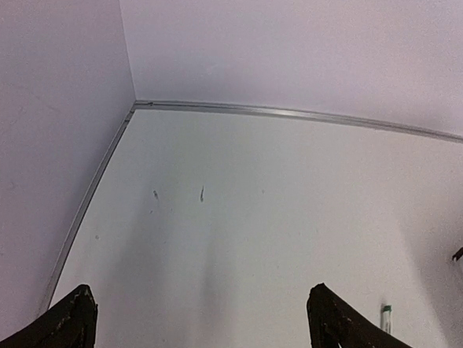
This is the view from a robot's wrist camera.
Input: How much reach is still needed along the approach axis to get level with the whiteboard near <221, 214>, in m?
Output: about 0.216 metres
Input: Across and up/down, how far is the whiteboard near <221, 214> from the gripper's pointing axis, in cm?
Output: right by 2.0 centimetres; down by 11.6 centimetres
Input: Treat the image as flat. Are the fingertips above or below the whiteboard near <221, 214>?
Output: below
